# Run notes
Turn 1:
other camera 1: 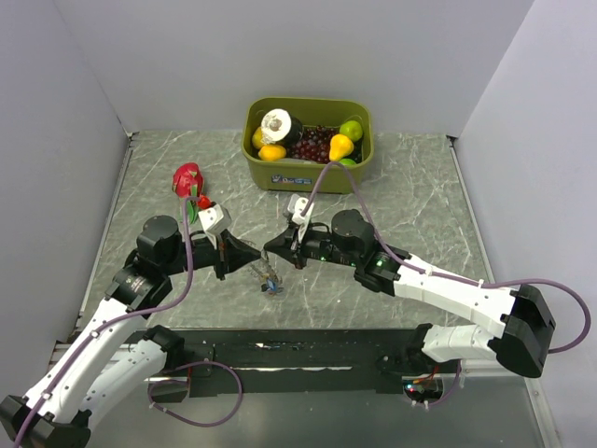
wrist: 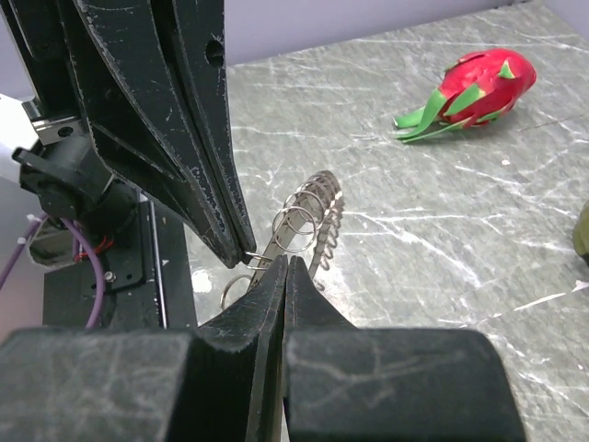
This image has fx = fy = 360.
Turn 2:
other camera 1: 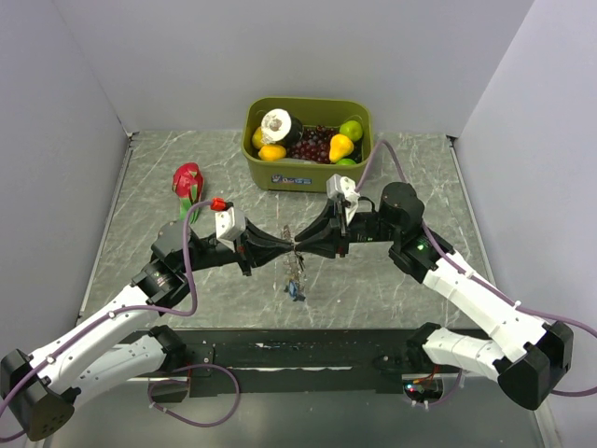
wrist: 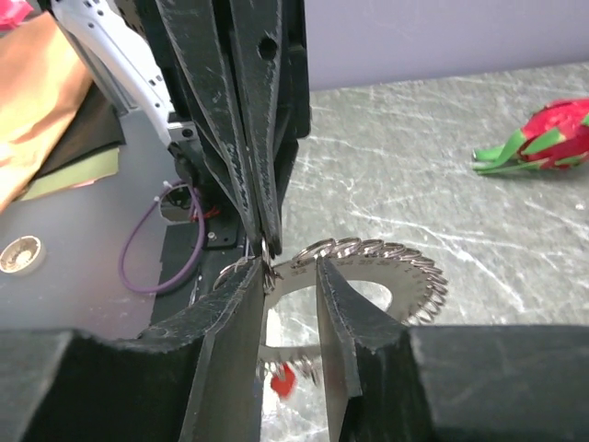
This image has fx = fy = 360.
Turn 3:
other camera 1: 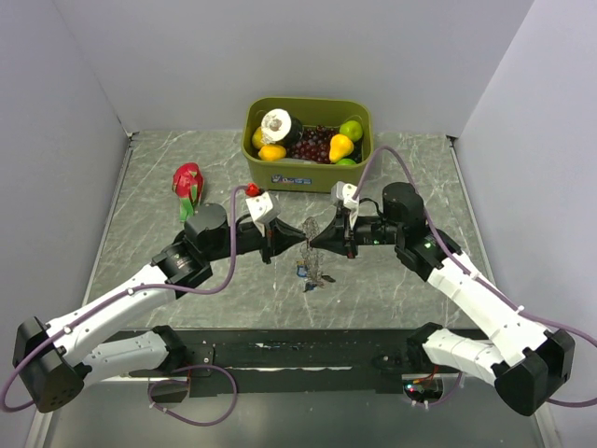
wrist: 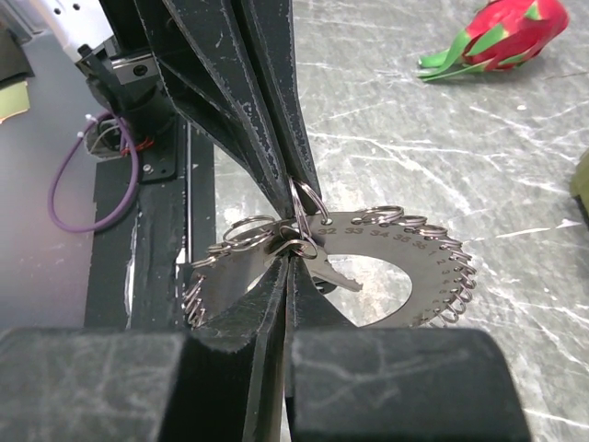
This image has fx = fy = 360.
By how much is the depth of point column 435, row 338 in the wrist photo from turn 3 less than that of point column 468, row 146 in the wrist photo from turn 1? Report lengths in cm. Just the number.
46.8
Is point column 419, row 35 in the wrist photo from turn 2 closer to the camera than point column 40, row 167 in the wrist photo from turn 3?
Nope
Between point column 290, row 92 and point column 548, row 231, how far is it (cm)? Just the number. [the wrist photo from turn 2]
46.0
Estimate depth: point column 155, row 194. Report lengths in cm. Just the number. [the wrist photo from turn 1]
15.8
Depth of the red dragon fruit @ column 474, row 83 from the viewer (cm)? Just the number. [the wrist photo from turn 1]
45.0
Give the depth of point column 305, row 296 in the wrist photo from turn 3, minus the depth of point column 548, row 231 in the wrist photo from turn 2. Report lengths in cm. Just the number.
-38.1
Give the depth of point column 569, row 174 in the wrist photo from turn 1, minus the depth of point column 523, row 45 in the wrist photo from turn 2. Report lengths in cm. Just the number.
-21.6
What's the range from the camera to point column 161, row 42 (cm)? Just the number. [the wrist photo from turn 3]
13.2
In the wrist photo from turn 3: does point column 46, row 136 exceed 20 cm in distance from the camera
Yep
